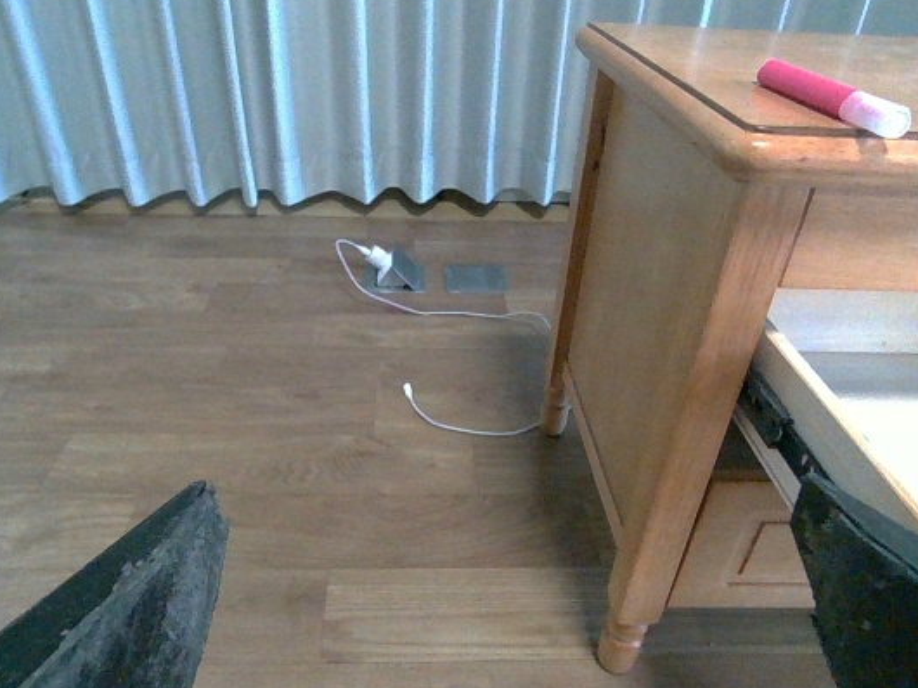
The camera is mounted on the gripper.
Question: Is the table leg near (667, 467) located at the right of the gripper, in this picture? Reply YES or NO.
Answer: YES

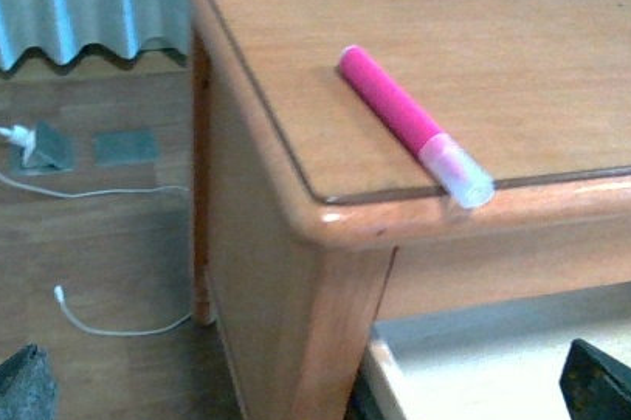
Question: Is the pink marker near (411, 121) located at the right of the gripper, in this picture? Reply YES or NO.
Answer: YES

